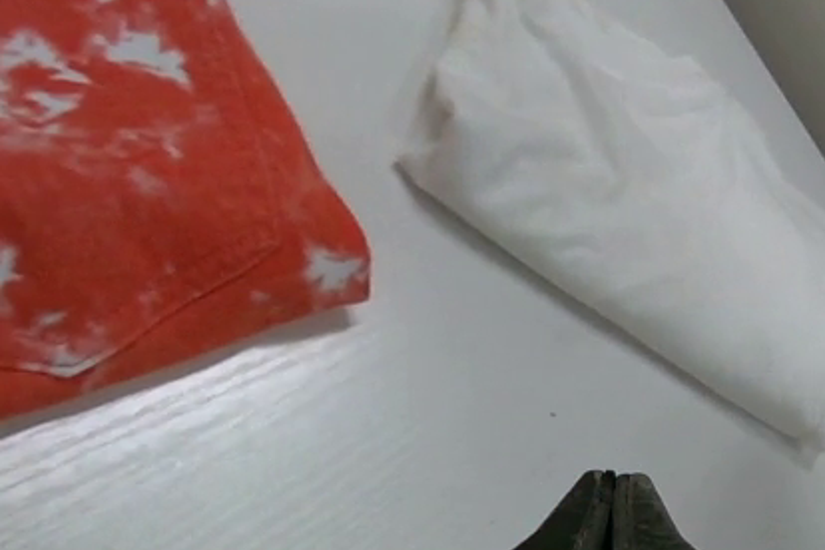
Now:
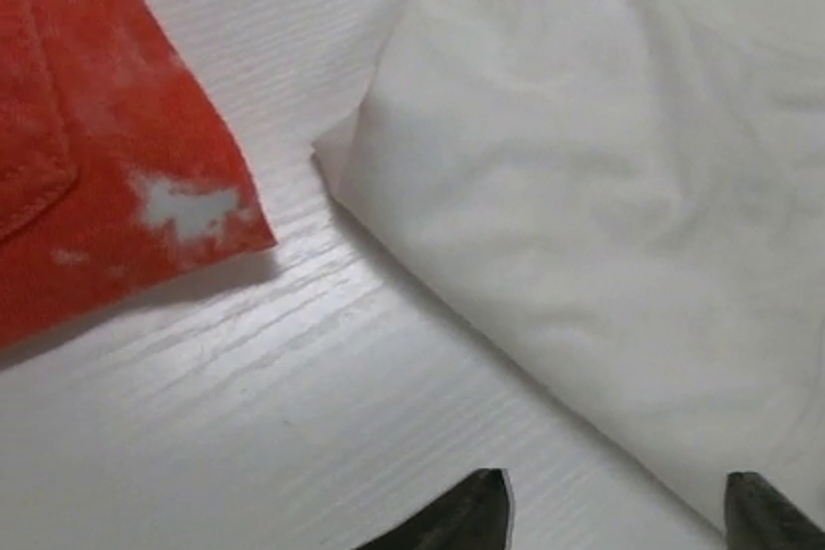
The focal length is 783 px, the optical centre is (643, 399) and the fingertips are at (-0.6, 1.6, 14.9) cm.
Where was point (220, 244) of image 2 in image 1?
[341, 295]
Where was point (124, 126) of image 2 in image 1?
[307, 215]
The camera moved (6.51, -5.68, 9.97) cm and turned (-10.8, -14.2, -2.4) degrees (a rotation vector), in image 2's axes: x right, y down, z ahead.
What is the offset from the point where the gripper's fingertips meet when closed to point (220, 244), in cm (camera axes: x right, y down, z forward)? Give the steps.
Match in image 1: (341, 295)
Lens distortion: small
Without the rotation = (341, 295) rotated by (10.8, 14.2, 2.4) degrees = (548, 141)
Shift in x = 548 - 220 = 328 px
Pixels from centre = 548 - 643 = -95 px
Depth = (focal length * move right - pixels from centre * move ahead) / shift = (783 * 6.51 - (-95) * 9.97) / 328 = (5097.33 - (-947.15)) / 328 = 6044.48 / 328 = 18.4 cm
Right of the camera: about -10.1 cm
Down from the camera: about -3.7 cm
From the fingertips = (right, down, depth) - fingertips = (-10.1, -3.7, 18.4) - (-0.6, 1.6, 14.9) = (-9.5, -5.3, 3.5) cm
Between the fingers? no
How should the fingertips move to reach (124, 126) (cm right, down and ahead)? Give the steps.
Match in image 1: (307, 215)
Lens distortion: small
Without the rotation = (307, 215) rotated by (10.8, 14.2, 2.4) degrees = (516, 59)
Shift in x = 516 - 124 = 392 px
Pixels from centre = 516 - 643 = -127 px
Depth = (focal length * move right - pixels from centre * move ahead) / shift = (783 * 6.51 - (-127) * 9.97) / 392 = (5097.33 - (-1266.19)) / 392 = 6363.52 / 392 = 16.2 cm
Right of the camera: about -10.9 cm
Down from the camera: about -5.7 cm
From the fingertips = (right, down, depth) - fingertips = (-10.9, -5.7, 16.2) - (-0.6, 1.6, 14.9) = (-10.3, -7.3, 1.3) cm
Between the fingers? no
